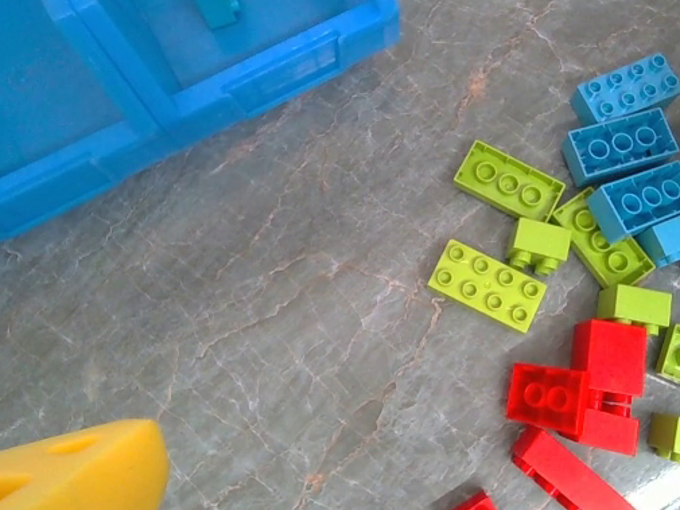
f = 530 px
If the gripper slid straight sideways into the red lego at (539, 455), which side of the red lego at (539, 455), as the camera sees it, would take the hit, right or left? Answer: left
If the red lego at (539, 455) were moved to the opposite side of the gripper, would it then be to the right of the gripper from the camera's view? Answer: no
